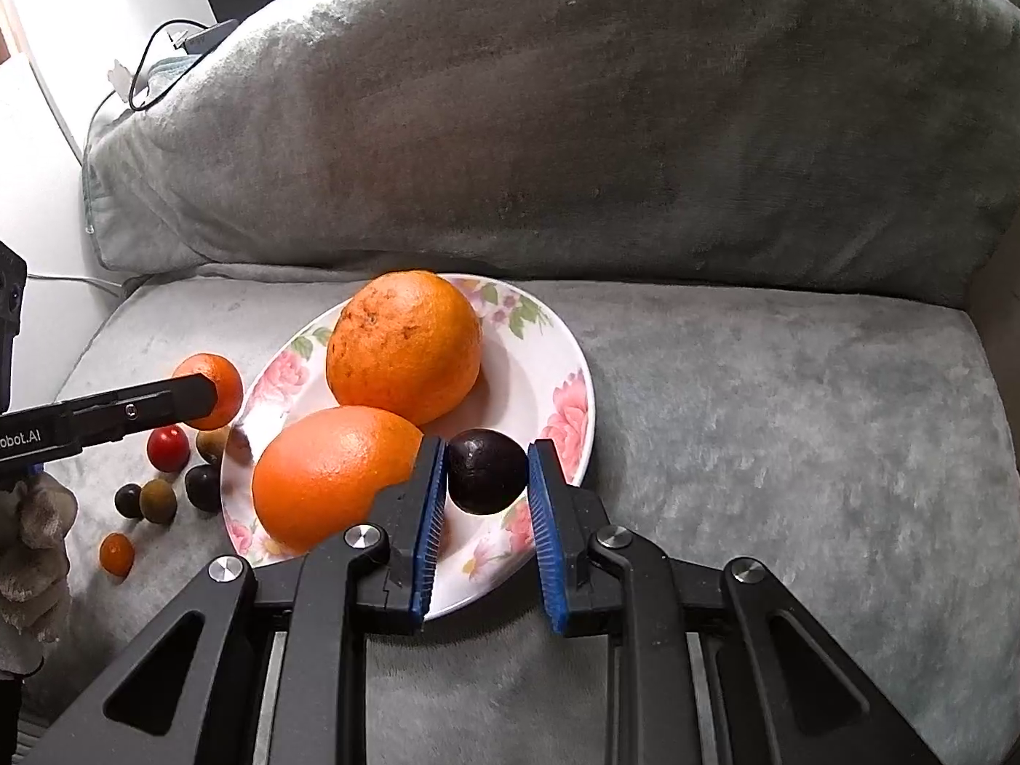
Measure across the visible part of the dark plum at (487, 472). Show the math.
Physical span ≈ 2.3 cm
Edges: (483, 428), (491, 514)
Apparent span = √((491 - 483)² + (514 - 428)²) = 86 px
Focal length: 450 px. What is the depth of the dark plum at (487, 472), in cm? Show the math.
Distance from the camera = focal length × physical span / apparent span = 450 × 2.3 / 86 = 12.0 cm
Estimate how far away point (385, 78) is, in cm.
19.8
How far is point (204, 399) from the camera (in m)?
0.156
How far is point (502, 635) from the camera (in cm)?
13.8
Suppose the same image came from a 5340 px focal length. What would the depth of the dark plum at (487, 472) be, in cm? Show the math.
Distance from the camera = focal length × physical span / apparent span = 5340 × 2.3 / 86 = 142.8 cm
